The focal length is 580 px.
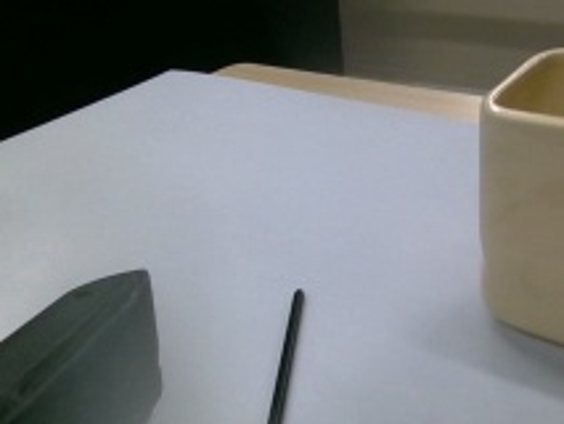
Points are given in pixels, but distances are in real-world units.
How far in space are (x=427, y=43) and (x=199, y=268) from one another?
5.008 feet

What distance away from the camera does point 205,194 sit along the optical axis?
1.448 feet

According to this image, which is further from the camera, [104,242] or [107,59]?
[107,59]

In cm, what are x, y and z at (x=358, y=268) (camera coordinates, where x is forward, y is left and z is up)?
(32.5, -4.5, -3.3)

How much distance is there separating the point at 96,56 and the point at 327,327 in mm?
956

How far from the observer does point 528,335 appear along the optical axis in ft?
0.830

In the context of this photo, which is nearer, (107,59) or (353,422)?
(353,422)

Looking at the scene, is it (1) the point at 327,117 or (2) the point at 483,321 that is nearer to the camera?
(2) the point at 483,321

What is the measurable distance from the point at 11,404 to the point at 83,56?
112.0cm

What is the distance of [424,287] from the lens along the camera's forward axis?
0.299 meters

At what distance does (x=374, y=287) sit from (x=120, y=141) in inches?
13.53

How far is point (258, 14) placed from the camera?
4.412 feet

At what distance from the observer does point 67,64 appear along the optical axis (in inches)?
42.54

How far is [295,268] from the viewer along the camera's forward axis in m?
0.338

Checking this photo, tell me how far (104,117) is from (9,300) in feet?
1.007

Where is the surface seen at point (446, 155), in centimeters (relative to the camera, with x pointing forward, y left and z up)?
(42.4, -12.4, 4.3)

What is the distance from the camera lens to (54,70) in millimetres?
1068

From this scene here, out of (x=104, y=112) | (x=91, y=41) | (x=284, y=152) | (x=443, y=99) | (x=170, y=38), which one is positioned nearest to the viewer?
(x=284, y=152)

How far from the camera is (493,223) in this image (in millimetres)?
231

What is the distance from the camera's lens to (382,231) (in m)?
0.353

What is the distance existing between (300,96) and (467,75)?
122.7cm

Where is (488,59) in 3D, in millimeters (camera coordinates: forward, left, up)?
(1587, -586, 432)

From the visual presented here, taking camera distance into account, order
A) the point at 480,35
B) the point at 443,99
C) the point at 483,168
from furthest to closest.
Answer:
the point at 480,35 → the point at 443,99 → the point at 483,168
